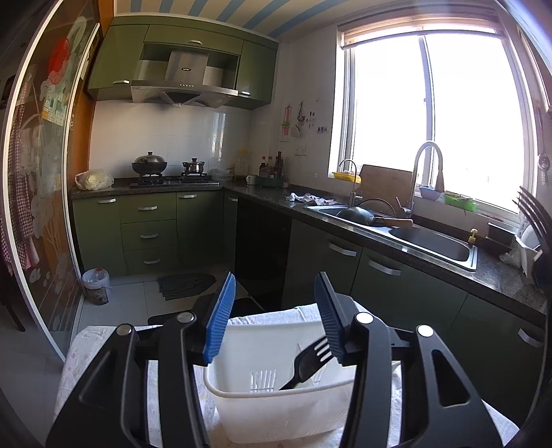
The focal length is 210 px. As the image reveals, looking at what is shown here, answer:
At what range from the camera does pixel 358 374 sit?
0.051m

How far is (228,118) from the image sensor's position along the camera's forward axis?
81.45 inches

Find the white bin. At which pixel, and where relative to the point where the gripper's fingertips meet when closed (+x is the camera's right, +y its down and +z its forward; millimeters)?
(276,396), offset (2, 62, -39)

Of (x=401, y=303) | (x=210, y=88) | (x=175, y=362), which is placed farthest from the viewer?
(x=210, y=88)

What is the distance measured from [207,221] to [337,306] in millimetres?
1712

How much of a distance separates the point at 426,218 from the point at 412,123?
608 millimetres

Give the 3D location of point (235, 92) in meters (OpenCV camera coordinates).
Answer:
(-0.330, -1.152, 1.549)

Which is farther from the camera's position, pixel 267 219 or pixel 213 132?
pixel 213 132

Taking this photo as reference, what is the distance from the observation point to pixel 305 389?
0.096m

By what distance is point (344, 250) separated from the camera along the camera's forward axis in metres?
0.738

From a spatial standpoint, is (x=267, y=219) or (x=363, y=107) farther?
(x=363, y=107)

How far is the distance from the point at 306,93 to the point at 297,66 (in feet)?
1.175

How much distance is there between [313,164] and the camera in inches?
63.87

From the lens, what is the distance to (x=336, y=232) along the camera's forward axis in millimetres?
778

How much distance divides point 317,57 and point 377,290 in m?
1.835

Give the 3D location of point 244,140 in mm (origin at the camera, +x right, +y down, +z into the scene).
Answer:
(-332, -962, 2252)

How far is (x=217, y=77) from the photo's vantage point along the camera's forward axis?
179.4 centimetres

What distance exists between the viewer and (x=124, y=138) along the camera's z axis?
151.1 centimetres
